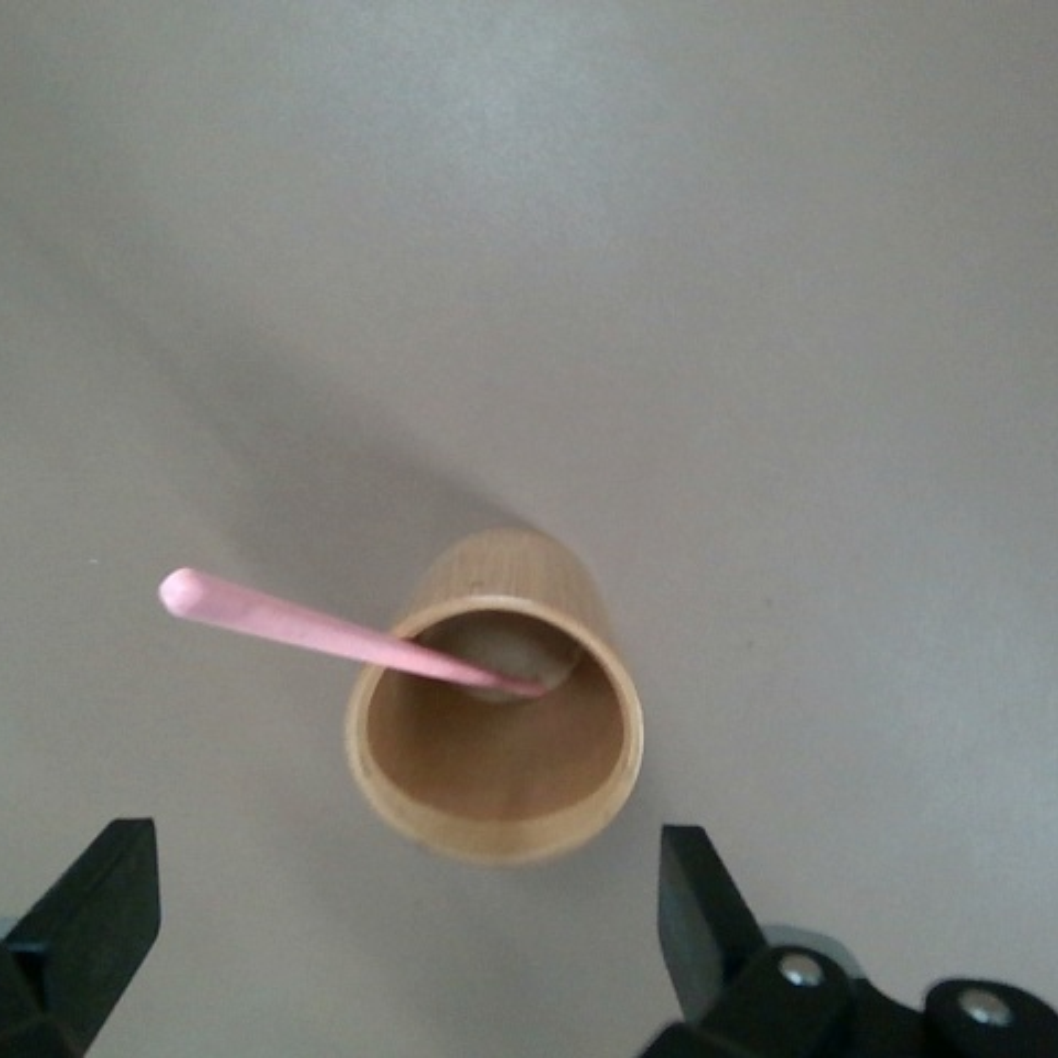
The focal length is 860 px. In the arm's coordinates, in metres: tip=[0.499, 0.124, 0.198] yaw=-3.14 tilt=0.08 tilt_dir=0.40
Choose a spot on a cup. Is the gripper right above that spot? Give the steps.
Cup: pixel (499, 781)
Where the gripper would land: (457, 678)
Gap right in the picture ≈ 0.013 m
Gap up in the picture ≈ -0.038 m
Picture right, in the arm's axes = (cos(yaw), sin(yaw)) = (cos(-3.14), sin(-3.14)) = (-1.000, -0.002)
Picture up, in the arm's axes = (-sin(yaw), cos(yaw)) = (0.002, -1.000)
Move = gap right × picture right + gap up × picture up = 0.013 × (-1.000, -0.002) + (-0.038) × (0.002, -1.000) = (-0.013, 0.038) m
Target = tip + move = (0.499, 0.124) + (-0.013, 0.038) = (0.486, 0.162) m
Length of the move = √((-0.013)² + 0.038²) = 0.040 m
Lined up (within 0.02 m)? 0.040 ≥ 0.02, so no
